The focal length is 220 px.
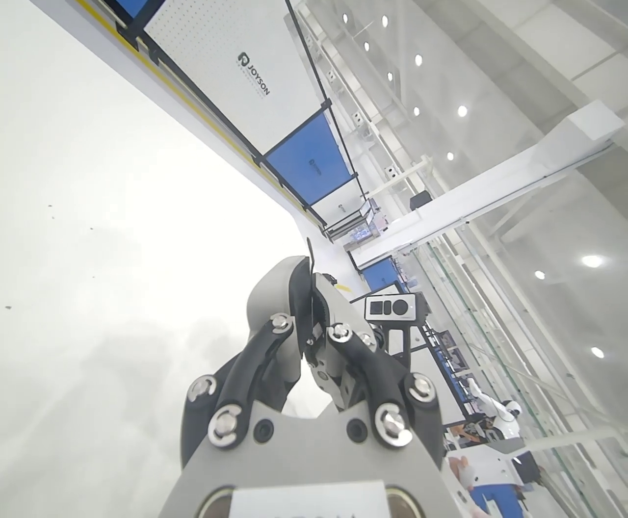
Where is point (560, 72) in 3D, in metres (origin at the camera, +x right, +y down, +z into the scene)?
(2.661, -2.063, 2.315)

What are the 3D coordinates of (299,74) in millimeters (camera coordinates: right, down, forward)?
(-75, -1441, 1637)

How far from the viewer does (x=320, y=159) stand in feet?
7.431

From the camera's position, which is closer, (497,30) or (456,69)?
(497,30)

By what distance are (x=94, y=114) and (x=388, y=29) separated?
5.843m

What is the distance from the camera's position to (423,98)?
156.30 inches

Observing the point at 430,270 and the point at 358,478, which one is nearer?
the point at 358,478

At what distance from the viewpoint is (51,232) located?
0.170m

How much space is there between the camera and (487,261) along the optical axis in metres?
3.983

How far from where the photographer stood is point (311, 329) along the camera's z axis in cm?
12.1

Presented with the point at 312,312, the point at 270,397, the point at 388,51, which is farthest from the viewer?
the point at 388,51

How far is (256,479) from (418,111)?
5561mm

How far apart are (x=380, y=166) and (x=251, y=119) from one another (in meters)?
3.599

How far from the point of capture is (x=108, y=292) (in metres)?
0.187

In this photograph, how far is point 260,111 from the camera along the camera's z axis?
1.751m

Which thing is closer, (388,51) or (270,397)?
(270,397)

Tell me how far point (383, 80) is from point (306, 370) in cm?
618.5

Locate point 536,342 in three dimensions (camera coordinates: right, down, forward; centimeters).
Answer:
(385.1, 128.8, 369.6)

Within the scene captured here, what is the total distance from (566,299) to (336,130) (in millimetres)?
4075

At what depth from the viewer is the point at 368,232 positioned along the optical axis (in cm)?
344.0

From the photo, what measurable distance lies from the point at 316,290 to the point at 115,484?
185mm

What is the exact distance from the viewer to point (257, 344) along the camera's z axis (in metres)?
0.083

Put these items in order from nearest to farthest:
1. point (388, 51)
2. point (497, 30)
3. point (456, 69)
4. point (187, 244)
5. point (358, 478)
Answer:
1. point (358, 478)
2. point (187, 244)
3. point (497, 30)
4. point (456, 69)
5. point (388, 51)
